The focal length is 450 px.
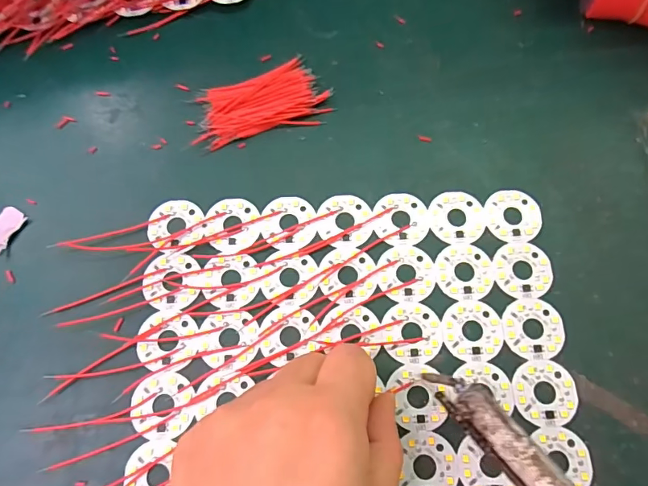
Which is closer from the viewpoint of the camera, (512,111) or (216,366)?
(216,366)

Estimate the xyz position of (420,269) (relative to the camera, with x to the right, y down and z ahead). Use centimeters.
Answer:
(5.1, 1.4, 24.0)

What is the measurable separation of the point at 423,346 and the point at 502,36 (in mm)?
205

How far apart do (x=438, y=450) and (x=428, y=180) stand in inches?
5.51

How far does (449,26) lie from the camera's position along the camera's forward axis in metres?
0.292

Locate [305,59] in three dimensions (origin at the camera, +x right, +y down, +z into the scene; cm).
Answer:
(-1.2, -11.4, 28.1)

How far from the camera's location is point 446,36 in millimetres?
289

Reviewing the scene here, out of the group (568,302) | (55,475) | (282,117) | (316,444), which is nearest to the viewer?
(316,444)

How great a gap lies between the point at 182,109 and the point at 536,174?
0.692ft

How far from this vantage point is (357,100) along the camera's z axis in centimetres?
27.3

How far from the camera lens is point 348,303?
233 mm

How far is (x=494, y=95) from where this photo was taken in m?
0.275

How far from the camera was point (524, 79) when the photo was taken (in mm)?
279

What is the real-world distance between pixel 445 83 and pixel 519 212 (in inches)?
3.62

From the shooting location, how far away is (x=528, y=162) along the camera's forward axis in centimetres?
26.2

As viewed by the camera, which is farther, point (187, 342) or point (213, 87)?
point (213, 87)

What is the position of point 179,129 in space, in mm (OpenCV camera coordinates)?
(-85, -67, 265)

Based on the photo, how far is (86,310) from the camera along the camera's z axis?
229 millimetres

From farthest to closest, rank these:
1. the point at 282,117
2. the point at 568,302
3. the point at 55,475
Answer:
the point at 282,117 → the point at 568,302 → the point at 55,475

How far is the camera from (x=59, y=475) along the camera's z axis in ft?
0.673

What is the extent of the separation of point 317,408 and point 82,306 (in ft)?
0.472

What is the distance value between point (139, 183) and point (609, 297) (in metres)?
0.261

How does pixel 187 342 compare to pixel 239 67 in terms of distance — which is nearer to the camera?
pixel 187 342
